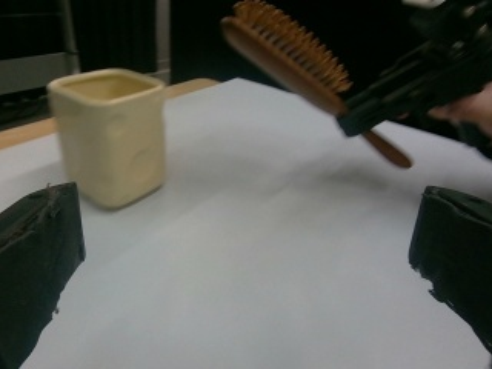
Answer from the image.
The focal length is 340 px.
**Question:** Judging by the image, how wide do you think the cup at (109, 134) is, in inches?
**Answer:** 3.8 in or so.

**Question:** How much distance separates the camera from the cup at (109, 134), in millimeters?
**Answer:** Somewhere near 275 mm.

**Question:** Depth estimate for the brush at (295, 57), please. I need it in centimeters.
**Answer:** It's 29.3 cm away.

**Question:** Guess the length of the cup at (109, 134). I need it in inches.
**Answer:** Maybe 5.5 in.

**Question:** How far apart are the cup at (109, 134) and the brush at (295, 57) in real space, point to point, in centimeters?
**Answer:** Just about 17.4 cm.

